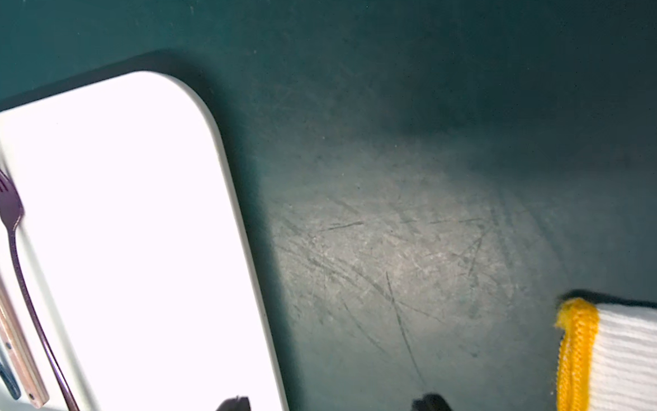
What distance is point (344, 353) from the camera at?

0.197 m.

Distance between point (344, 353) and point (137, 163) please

0.148 m.

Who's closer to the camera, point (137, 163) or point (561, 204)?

Point (561, 204).

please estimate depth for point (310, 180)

0.178 m.

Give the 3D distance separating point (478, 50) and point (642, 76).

0.053 m.

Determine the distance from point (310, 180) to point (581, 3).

0.117 m.

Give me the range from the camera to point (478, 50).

0.143 m.

